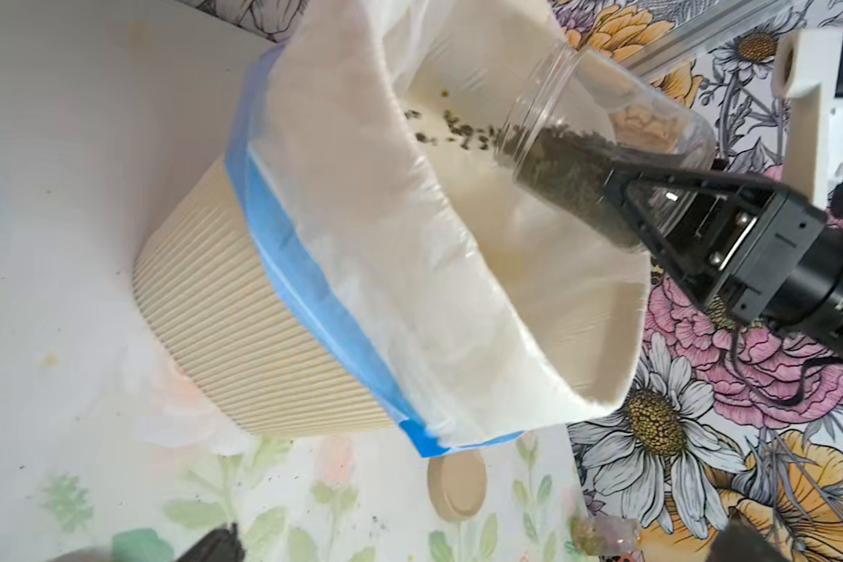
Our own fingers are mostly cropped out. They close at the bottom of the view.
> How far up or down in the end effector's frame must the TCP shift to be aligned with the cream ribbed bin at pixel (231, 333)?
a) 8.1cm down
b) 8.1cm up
a) 8.1cm down
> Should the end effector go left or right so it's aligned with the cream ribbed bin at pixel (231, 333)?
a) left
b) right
a) left
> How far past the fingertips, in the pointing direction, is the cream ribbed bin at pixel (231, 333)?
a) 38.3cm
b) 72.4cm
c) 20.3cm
c) 20.3cm
